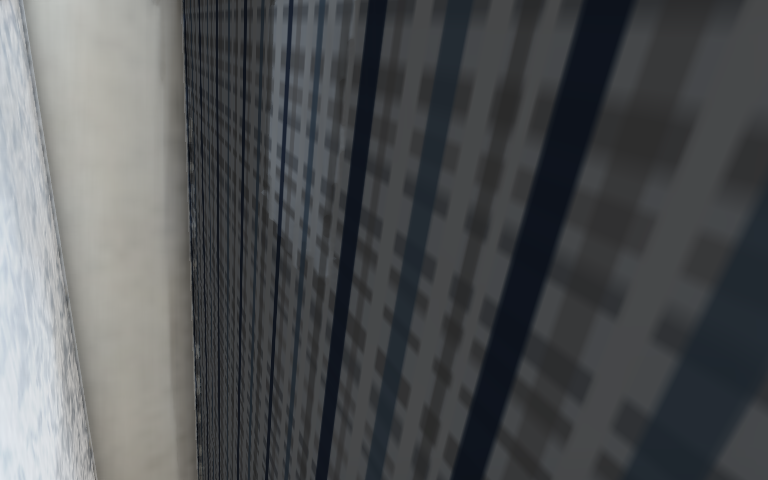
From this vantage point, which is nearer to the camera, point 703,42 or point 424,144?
point 703,42

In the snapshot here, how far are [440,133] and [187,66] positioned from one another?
0.47 m

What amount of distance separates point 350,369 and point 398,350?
1.59 inches

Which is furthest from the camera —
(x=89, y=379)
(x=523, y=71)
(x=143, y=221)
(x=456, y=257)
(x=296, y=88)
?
(x=89, y=379)

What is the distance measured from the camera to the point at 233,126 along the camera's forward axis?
312 millimetres

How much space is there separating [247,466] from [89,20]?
45.6 centimetres

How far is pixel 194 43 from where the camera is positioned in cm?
43.0

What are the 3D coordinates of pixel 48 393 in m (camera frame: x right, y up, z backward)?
(-0.294, -0.135, -0.380)

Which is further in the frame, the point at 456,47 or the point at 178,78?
the point at 178,78

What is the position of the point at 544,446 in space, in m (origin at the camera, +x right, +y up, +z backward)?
(0.033, -0.043, -0.090)

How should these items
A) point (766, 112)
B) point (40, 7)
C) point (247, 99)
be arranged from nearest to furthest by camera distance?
point (766, 112) < point (247, 99) < point (40, 7)

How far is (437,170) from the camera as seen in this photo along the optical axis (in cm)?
11.4

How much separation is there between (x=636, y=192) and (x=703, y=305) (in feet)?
0.06

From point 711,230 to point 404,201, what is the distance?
79 mm

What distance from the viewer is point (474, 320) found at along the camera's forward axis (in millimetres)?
106

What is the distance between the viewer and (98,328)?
561 mm

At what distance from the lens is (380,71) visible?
134mm

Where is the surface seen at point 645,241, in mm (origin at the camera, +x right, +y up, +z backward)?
(42, 0, -69)

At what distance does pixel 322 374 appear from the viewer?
0.648ft

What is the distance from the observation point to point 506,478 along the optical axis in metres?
0.10

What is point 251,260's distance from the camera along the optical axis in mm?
297

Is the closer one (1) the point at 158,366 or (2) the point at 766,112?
(2) the point at 766,112

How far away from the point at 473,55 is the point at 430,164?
0.03 m
